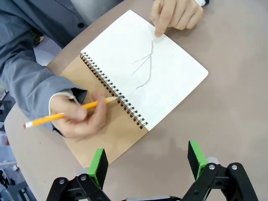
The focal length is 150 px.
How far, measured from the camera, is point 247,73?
8.60 inches

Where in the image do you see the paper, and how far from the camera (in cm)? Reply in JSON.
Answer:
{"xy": [159, 71], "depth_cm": 25.1}

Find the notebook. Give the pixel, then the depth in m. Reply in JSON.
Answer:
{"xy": [105, 138], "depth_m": 0.256}

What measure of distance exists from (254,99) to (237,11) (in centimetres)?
20.0

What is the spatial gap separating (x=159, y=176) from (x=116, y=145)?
0.089 meters

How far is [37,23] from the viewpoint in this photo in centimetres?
26.1

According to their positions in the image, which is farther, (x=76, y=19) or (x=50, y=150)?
(x=76, y=19)

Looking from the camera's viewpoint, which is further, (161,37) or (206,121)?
(161,37)

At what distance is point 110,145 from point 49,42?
5.733ft

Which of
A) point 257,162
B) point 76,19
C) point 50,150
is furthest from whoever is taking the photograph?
point 76,19

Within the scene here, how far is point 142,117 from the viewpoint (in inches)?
9.73

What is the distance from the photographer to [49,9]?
0.256m

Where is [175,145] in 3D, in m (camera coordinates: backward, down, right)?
(-0.231, 0.070, 0.067)

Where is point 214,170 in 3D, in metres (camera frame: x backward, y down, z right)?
(-0.086, 0.046, 0.055)

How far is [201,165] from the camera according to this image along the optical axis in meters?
0.097

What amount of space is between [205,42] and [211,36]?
0.066ft

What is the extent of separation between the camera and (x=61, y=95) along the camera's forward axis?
21.8 cm

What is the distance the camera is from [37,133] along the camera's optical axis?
0.295 meters

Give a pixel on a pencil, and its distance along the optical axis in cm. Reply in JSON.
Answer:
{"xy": [62, 115], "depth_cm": 20.8}

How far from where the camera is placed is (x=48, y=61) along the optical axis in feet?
4.721
